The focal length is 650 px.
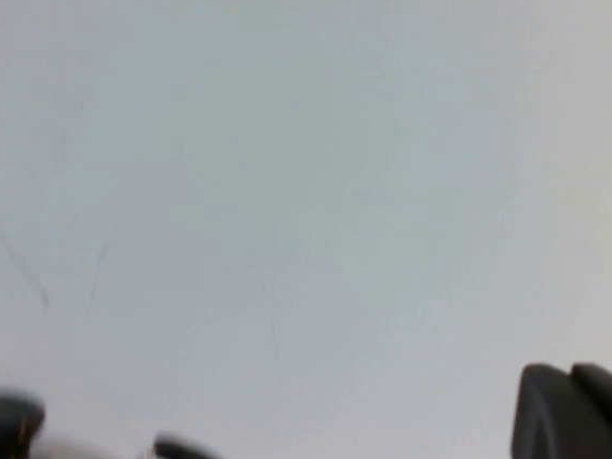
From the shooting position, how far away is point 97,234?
434 millimetres

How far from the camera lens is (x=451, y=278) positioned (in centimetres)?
45.2

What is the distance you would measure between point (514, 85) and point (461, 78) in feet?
0.11

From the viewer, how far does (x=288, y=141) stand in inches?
16.74

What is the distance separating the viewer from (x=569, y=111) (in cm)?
42.7

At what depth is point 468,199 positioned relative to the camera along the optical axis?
1.439 feet

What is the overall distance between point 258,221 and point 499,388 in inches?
8.33

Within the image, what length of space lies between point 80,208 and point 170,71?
0.351ft

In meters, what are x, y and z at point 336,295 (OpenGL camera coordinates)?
(0.021, -0.046, -0.450)

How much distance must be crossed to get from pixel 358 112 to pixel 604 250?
19.5 cm

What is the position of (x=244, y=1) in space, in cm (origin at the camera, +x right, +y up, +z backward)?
(-3.8, 14.1, -40.7)

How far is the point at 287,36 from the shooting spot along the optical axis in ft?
1.35

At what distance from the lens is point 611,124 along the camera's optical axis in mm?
429

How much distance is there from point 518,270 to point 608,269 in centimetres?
6.2

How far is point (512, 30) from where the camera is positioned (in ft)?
1.36

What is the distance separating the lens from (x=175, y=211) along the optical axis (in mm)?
433

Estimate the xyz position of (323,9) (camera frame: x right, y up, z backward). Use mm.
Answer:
(11, 137, -409)

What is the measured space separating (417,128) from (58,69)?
0.750 feet
